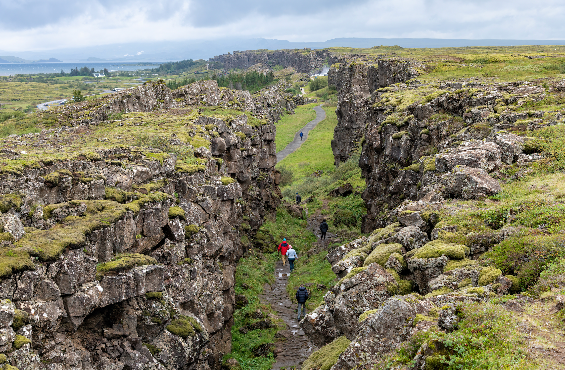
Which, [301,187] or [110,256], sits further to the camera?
[301,187]

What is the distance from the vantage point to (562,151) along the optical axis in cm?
2244

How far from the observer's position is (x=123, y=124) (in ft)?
137

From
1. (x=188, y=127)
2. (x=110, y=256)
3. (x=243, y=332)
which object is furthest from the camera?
(x=188, y=127)

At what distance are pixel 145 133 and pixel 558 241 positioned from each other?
30.7 meters

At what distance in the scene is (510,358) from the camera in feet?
28.8

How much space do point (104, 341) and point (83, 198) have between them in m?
6.80

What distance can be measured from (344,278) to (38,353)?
10.7 meters

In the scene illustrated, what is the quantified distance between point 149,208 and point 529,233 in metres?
16.0

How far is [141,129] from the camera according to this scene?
3778 cm

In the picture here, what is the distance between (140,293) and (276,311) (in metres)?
17.7

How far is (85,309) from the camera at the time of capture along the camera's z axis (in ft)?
46.2

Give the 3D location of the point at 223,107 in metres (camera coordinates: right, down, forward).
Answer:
(-8.85, -11.52, 62.16)

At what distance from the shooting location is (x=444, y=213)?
18578 mm

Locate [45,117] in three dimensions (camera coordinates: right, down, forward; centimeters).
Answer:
(-2509, -714, 4409)

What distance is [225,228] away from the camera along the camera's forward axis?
3050cm

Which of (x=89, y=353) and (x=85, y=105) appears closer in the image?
(x=89, y=353)

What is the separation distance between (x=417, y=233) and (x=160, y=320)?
11.4m

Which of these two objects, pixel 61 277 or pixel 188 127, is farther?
pixel 188 127

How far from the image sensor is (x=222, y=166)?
37125mm

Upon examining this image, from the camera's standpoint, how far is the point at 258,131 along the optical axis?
5744 cm

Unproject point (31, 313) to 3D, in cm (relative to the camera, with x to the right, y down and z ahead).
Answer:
(-748, 382, 1240)

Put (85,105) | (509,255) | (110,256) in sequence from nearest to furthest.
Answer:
(509,255) < (110,256) < (85,105)
